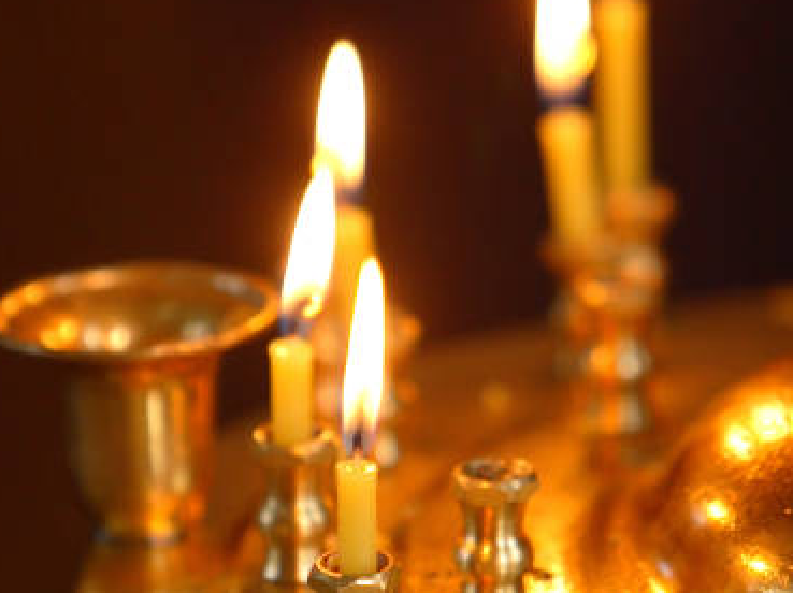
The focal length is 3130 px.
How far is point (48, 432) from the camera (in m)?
0.62
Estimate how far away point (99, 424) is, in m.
0.46
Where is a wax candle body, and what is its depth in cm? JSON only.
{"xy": [624, 87], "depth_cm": 54.1}
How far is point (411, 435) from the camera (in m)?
0.50
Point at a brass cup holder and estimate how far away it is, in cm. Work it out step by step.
Pixel: (138, 379)
Opposite edges: (125, 265), (155, 540)
Size in pixels = √((155 - 125)² + (540 - 265)²) = 277 px
Actual size ≈ 4.1 cm
Distance = focal length · actual size / size in pixels = 3130 · 4.1 / 277 = 46.3 cm
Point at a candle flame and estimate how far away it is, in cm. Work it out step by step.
Pixel: (364, 362)
Opposite edges: (357, 450), (372, 258)
Size in pixels = √((372 - 357)² + (450 - 258)²) = 193 px
Actual size ≈ 2.5 cm
Distance = focal length · actual size / size in pixels = 3130 · 2.5 / 193 = 40.5 cm
